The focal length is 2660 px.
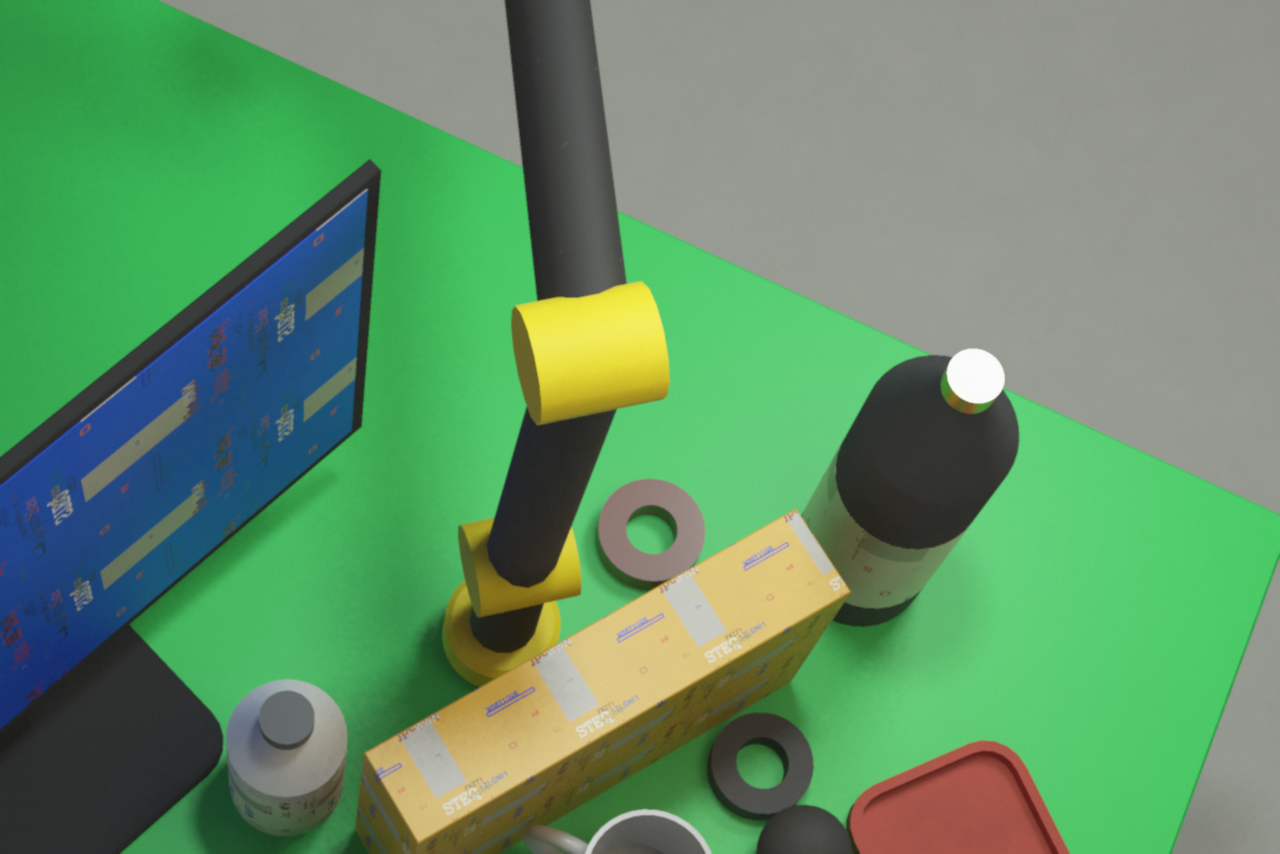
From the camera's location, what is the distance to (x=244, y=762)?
4.809ft

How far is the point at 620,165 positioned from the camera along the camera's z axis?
8.270ft

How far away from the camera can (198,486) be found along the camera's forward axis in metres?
1.416

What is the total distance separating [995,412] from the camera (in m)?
1.414

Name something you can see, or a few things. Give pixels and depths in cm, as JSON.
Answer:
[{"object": "bottle", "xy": [286, 757], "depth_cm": 145.4}]

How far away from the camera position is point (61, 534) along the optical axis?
1303 mm

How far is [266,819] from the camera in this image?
60.22 inches

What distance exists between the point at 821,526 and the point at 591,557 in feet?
0.529

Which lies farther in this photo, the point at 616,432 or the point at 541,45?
the point at 616,432

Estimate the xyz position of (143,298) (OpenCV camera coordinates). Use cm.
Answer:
(-31.3, -8.1, 167.5)

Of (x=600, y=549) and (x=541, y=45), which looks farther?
(x=600, y=549)

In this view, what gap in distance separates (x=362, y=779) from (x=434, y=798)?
0.229 ft

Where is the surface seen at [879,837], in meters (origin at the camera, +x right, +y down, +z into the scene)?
(0.145, 0.248, 1.607)

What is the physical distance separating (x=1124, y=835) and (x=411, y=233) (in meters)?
0.588

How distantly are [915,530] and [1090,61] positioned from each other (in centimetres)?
125.2

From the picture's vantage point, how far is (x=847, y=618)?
1643mm

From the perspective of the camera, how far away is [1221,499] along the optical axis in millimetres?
1718

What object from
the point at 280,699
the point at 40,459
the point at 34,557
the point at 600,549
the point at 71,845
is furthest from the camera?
the point at 600,549
